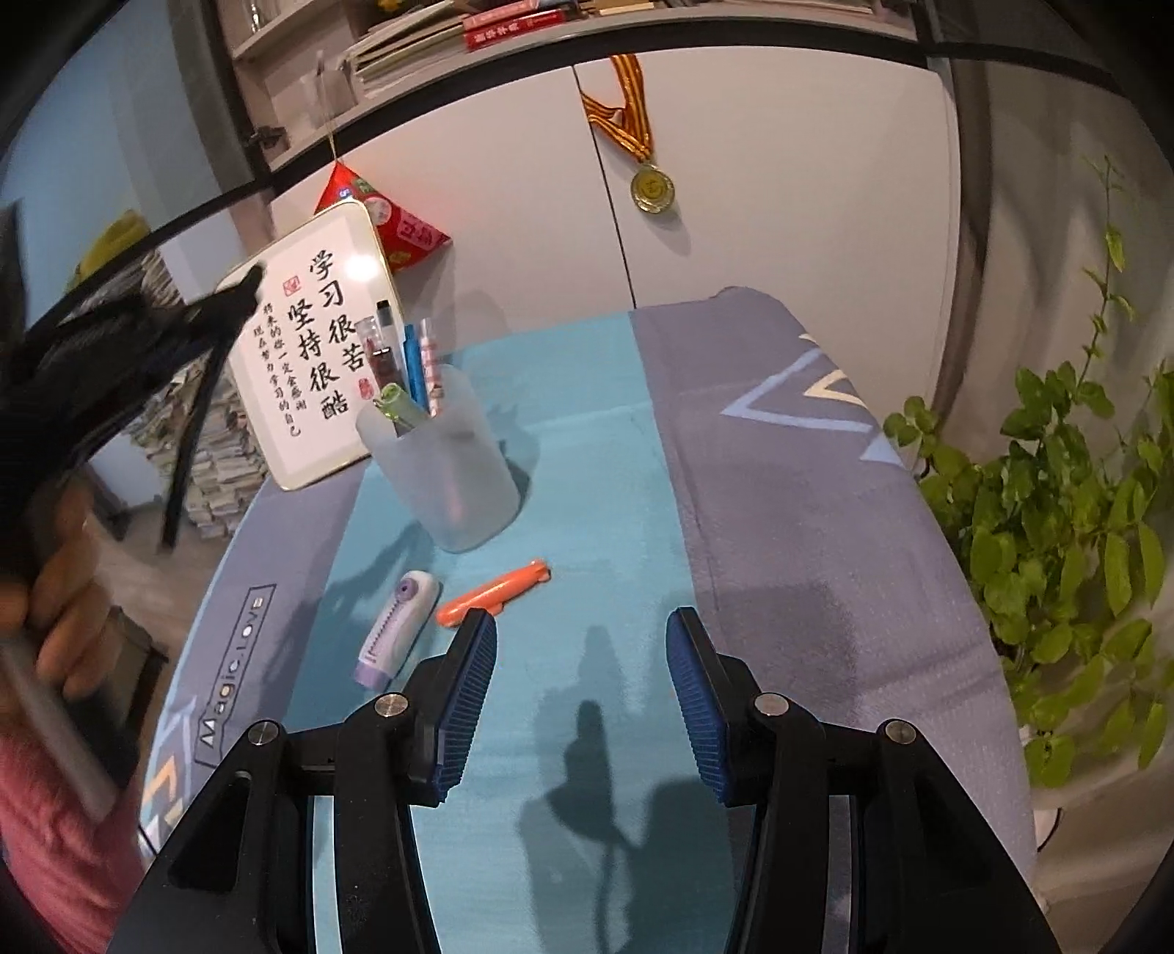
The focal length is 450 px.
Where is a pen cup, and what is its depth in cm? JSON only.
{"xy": [446, 468], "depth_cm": 23.8}
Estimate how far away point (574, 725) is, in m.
0.188
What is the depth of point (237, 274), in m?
0.307
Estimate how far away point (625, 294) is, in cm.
60.4
